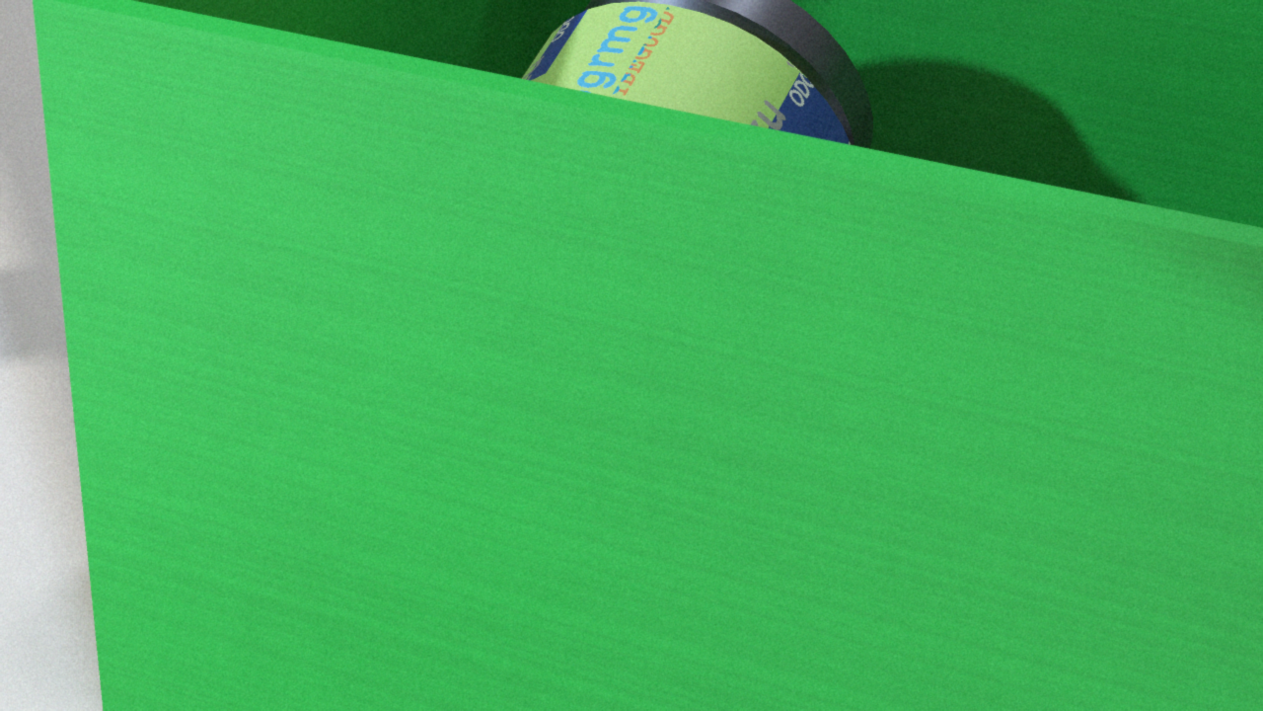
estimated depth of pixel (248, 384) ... 43.7cm
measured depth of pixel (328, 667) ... 46.1cm
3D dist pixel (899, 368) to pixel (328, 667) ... 14.6cm
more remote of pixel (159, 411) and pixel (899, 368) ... pixel (159, 411)
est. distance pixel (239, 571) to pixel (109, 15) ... 11.4cm
